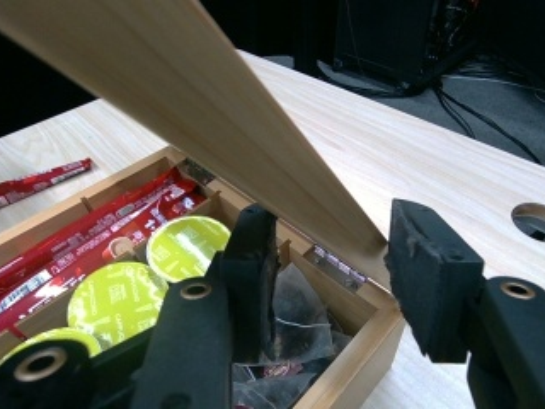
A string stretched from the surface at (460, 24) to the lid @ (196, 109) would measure 214.3 cm.
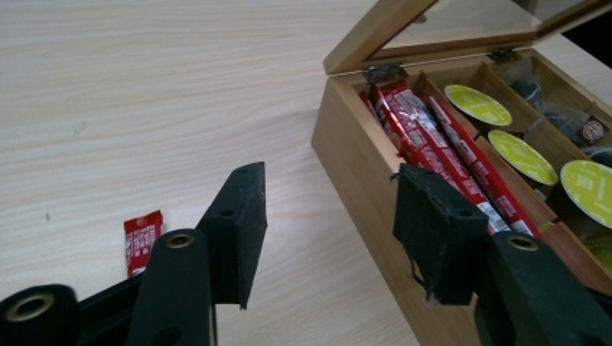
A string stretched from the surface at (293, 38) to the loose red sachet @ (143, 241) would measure 29.3 cm.
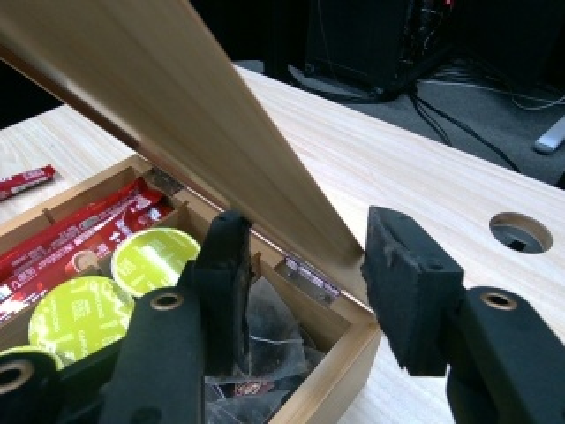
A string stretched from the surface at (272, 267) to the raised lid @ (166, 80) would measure 17.9 cm.
